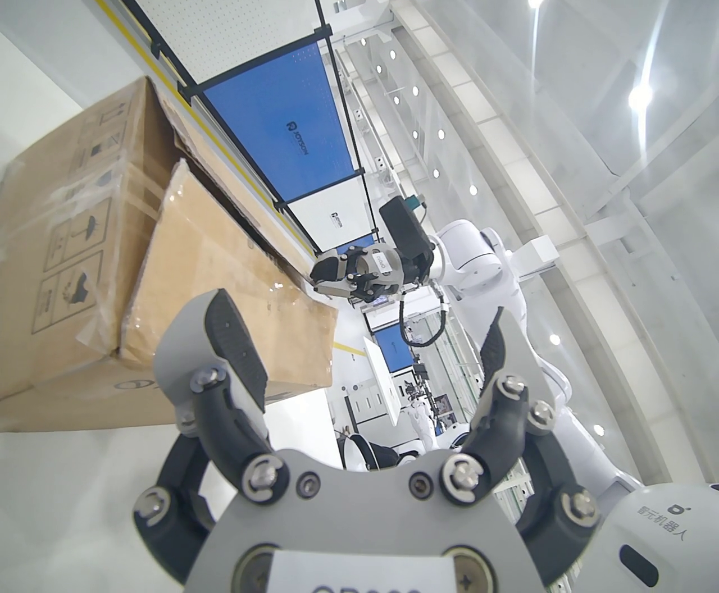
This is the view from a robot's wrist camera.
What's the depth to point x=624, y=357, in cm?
About 469.1 cm from the camera.

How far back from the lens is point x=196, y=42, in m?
1.631 m or so.

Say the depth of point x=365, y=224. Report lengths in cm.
Roughly 412.3 cm from the viewpoint.

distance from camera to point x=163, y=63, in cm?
About 168.5 cm.

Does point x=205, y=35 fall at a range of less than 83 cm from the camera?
no

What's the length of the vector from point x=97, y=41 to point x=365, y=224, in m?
approx 3.261 m

